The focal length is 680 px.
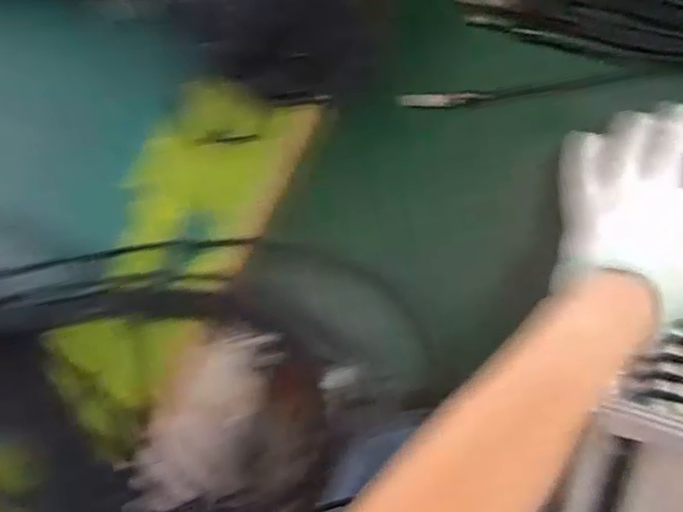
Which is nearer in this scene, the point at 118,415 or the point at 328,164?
the point at 118,415

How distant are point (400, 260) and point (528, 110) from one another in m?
0.145

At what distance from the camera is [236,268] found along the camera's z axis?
0.474m

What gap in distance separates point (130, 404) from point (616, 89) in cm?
38.2

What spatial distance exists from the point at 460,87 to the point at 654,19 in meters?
0.151

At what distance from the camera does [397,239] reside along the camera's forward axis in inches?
19.67

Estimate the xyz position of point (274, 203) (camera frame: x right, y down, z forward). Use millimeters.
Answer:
(-40, -35, 480)

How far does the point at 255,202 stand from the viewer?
0.475 meters

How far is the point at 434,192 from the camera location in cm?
50.1

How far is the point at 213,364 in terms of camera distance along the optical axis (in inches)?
17.81

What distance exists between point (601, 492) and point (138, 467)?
269 mm

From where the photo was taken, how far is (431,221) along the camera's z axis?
1.647ft

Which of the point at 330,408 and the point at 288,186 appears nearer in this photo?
the point at 330,408

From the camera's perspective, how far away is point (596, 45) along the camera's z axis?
1.536 ft

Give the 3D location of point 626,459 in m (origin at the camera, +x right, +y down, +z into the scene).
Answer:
(0.166, 0.121, 0.372)

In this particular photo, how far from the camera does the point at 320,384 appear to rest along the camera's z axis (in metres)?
0.440

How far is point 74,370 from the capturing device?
455 mm

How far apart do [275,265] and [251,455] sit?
12.1 centimetres

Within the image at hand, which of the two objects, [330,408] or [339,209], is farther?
[339,209]

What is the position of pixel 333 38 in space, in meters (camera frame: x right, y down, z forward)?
(-0.002, -0.145, 0.477)

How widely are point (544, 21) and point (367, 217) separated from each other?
19.1 cm
